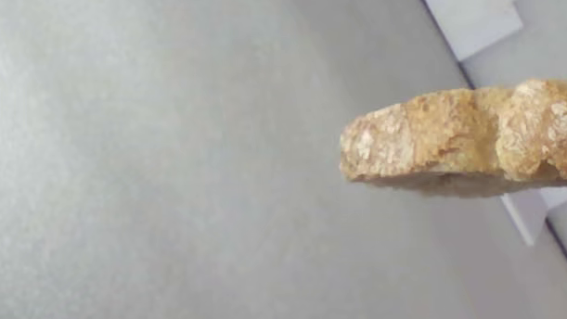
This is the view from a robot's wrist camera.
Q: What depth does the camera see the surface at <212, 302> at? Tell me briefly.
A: It's 0.458 meters away.
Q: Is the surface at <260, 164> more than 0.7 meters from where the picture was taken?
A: Nope.
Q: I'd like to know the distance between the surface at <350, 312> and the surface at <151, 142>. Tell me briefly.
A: They're about 0.189 meters apart.
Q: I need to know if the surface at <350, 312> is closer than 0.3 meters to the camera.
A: Nope.
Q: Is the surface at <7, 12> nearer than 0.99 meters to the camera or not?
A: Yep.
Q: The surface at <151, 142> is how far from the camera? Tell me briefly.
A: I'd say 0.461 meters.
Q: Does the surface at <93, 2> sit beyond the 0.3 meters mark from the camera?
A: Yep.
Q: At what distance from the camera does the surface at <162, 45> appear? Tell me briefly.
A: Depth: 0.480 meters.
